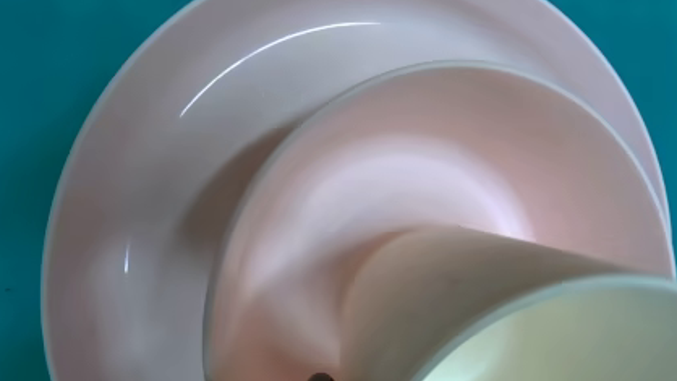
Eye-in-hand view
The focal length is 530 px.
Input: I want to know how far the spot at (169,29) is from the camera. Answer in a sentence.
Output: The depth is 13.1cm.
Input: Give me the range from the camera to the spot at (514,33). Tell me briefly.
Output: Roughly 16.0cm from the viewpoint.
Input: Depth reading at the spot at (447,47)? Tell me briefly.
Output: 16.3cm, roughly.
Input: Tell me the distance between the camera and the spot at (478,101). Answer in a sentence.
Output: That's 16.3cm.
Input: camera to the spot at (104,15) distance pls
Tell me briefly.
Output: 15.0cm.
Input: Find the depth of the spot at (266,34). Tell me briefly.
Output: Maybe 14.9cm.
